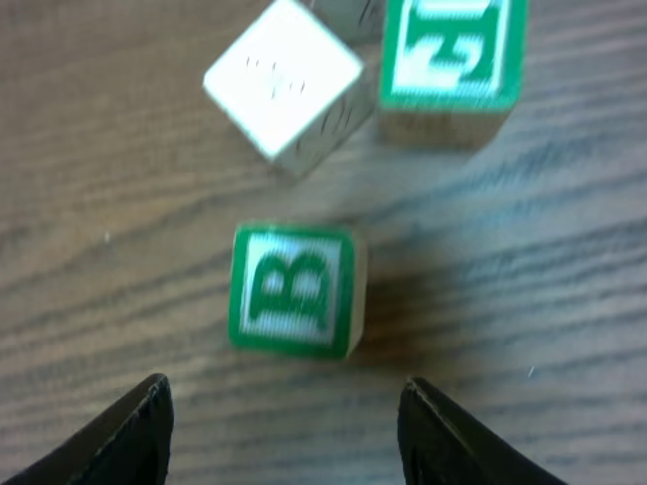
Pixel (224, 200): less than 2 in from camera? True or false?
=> false
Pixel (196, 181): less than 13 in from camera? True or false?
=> true
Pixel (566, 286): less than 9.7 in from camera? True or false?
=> true
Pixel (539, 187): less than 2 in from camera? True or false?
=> false
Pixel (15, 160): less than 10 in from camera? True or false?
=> true
